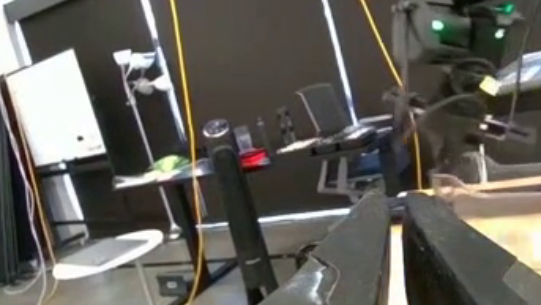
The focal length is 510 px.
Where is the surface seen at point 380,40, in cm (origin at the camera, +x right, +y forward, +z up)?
(68.5, 307.5, 69.2)

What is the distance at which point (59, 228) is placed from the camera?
489.2cm

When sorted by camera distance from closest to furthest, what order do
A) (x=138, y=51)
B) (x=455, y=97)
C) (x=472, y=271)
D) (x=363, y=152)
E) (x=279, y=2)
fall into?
(x=472, y=271), (x=455, y=97), (x=363, y=152), (x=279, y=2), (x=138, y=51)

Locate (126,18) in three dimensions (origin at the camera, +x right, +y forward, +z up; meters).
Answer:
(-1.084, 4.030, 1.030)

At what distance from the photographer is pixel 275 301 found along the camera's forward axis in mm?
65

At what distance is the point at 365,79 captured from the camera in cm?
322.3

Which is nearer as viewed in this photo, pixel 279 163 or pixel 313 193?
pixel 279 163

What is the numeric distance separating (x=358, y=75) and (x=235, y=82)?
930mm

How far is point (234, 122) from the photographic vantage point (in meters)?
3.775

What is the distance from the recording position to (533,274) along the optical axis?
0.066m

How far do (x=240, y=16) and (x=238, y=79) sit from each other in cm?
44.2

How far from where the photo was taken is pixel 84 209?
15.659 feet

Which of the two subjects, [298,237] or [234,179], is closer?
[234,179]

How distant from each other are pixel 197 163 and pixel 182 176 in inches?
5.99

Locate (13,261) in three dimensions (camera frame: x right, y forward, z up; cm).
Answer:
(-209.7, 453.0, -89.3)

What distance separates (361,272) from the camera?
0.070 m

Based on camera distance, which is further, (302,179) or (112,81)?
(112,81)

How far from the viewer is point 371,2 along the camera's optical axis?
302.5 centimetres

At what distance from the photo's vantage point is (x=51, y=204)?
4875 millimetres

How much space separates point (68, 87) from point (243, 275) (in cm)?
261.0

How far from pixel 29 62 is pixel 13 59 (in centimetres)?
12.4

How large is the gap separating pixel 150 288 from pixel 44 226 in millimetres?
1759

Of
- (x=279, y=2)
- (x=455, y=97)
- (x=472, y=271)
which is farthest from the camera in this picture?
(x=279, y=2)
